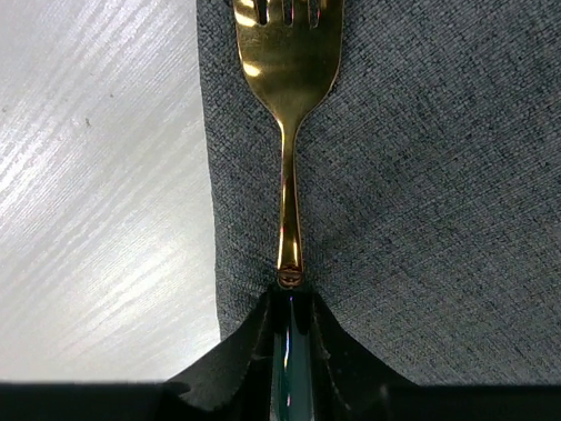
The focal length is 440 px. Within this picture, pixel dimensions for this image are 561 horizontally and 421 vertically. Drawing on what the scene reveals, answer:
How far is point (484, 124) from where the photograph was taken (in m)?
0.109

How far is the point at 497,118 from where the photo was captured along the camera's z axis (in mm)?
108

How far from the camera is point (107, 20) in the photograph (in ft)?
0.370

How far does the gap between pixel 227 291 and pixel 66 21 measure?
0.100m

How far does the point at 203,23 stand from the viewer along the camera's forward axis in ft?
0.351

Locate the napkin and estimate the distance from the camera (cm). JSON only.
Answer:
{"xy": [474, 170], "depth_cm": 11.7}

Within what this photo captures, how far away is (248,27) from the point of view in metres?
0.104

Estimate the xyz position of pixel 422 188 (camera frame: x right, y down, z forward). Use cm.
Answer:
(4.1, -0.6, 12.3)

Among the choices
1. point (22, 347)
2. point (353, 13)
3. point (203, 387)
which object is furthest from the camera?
point (22, 347)

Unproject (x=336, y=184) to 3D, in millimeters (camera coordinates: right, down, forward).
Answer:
(16, -7, 127)

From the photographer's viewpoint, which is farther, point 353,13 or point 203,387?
point 353,13

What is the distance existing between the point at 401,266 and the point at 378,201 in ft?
0.088

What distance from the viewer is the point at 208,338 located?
0.184 m

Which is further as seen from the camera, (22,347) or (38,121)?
(22,347)

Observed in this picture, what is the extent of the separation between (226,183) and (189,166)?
12 mm

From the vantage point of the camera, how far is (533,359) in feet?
0.511

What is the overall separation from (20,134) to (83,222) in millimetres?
36

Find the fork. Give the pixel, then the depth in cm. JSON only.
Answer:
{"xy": [288, 69], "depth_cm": 10.7}

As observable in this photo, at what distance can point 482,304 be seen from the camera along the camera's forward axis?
145 mm
